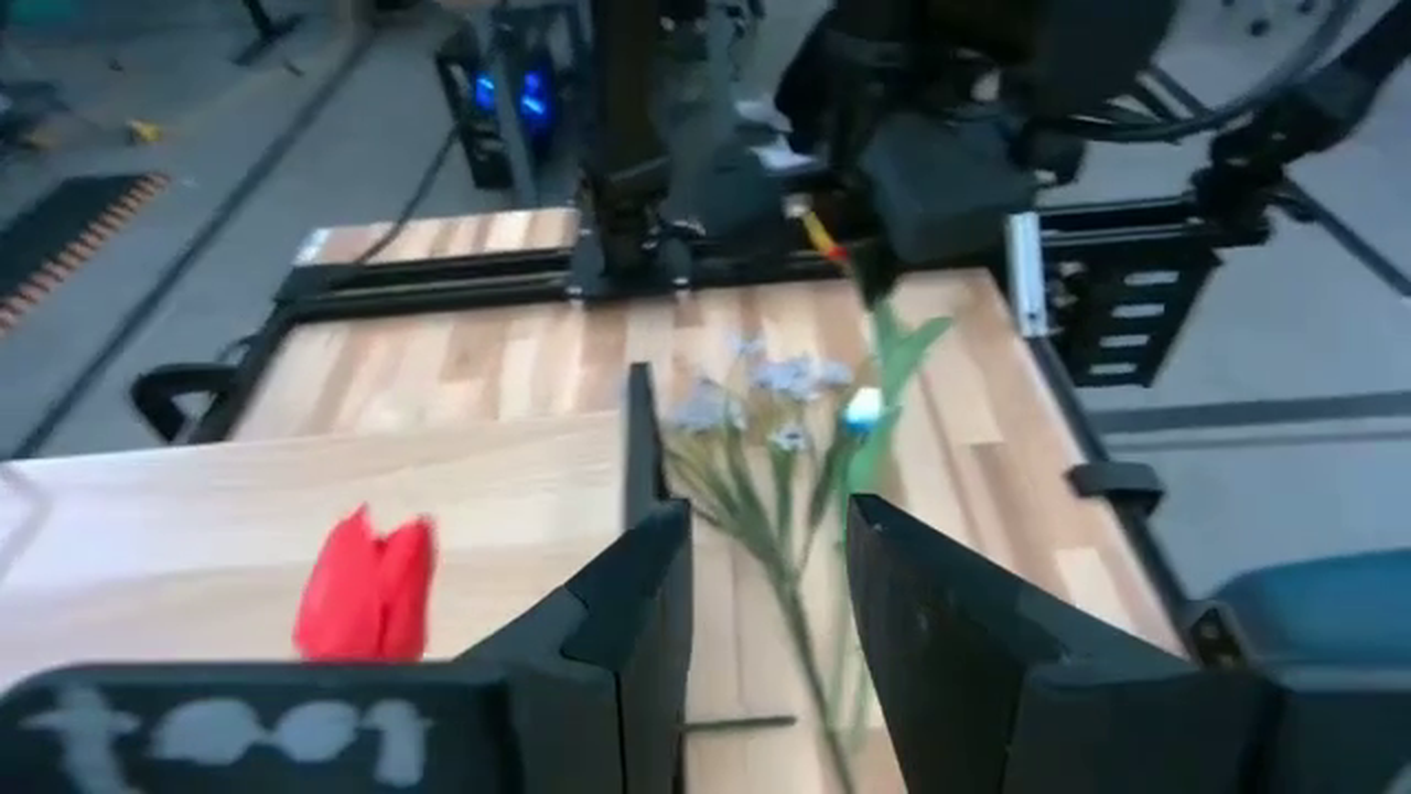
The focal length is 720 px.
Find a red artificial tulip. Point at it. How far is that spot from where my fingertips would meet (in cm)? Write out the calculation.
Where the fingertips would meet: pixel (775, 528), depth: about 11.0 cm
Red artificial tulip: pixel (360, 625), depth: about 18.6 cm
Forward = object depth - fingertip depth = 18.6 - 11.0 = 7.6 cm
Right of the fingertips: about -10.2 cm
Down from the fingertips: about 3.9 cm
Distance = sqrt(forward^2 + right^2 + down^2) = sqrt(7.6^2 + (-10.2)^2 + 3.9^2) = 13.3 cm
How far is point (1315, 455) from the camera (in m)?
1.536
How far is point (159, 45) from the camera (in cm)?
399.8
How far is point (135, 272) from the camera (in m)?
2.417
